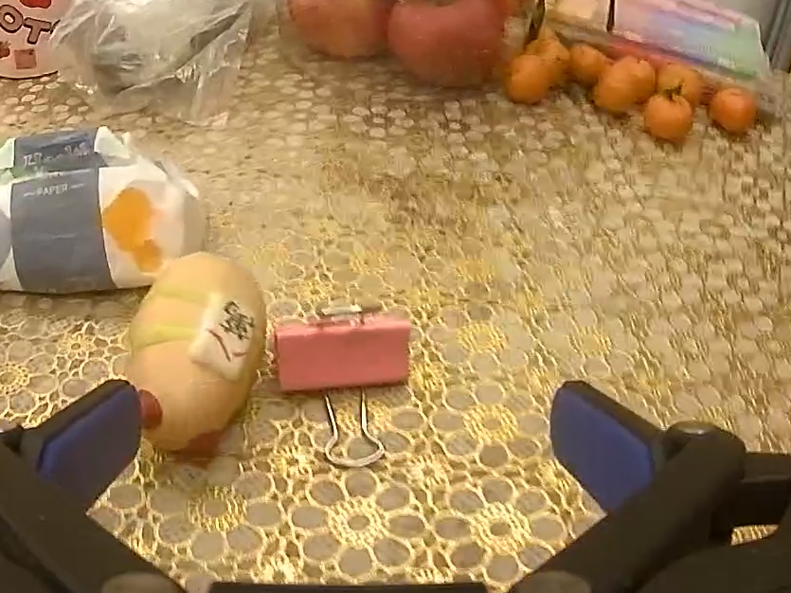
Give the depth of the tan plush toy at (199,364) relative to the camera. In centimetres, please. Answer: 22.3
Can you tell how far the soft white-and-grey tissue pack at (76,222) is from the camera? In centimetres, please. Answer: 28.8
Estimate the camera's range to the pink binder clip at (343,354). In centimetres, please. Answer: 26.0
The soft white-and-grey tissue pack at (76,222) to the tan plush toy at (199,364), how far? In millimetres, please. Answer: 105
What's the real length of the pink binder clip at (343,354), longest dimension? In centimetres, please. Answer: 5.1
